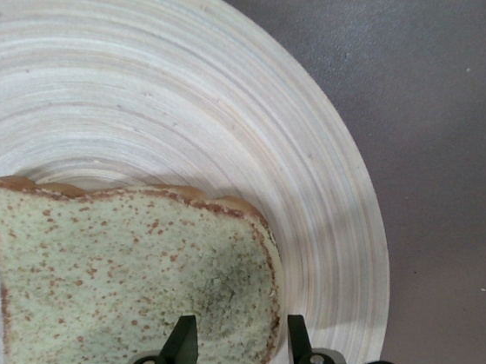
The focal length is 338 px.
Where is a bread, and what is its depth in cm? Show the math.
Location: (114, 278)
Edge pixels: (0, 288), (282, 283)
Apparent size = √((282 - 0)² + (288 - 283)²) = 282 px
Physical size ≈ 14.2 cm
Depth = focal length × physical size / apparent size = 338 × 14.2 / 282 = 17.0 cm
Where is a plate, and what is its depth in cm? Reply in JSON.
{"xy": [244, 113], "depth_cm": 15.1}
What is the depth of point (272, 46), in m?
0.136
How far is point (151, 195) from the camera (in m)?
0.156
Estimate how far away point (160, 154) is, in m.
0.165
